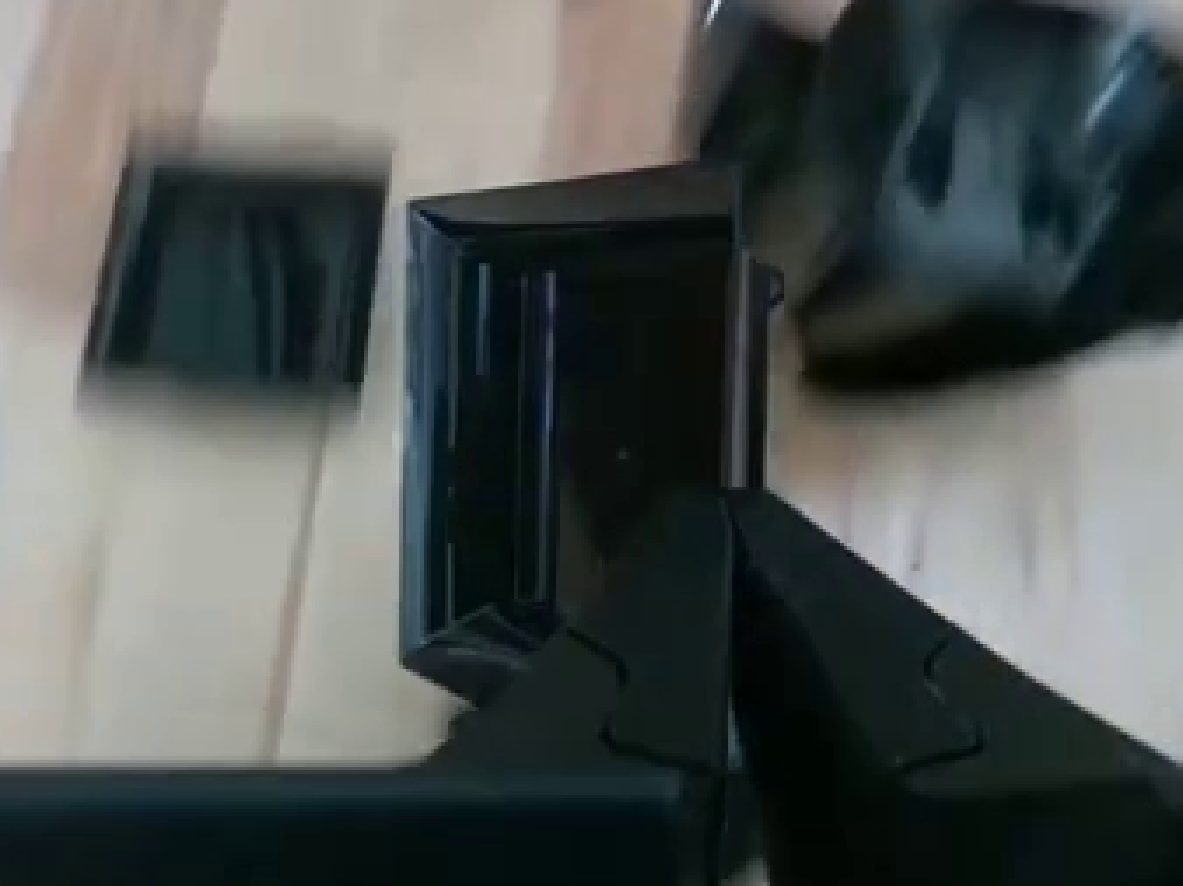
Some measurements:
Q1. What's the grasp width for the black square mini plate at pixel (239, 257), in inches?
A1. around 2.4 in

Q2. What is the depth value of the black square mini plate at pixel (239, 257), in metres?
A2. around 0.268 m

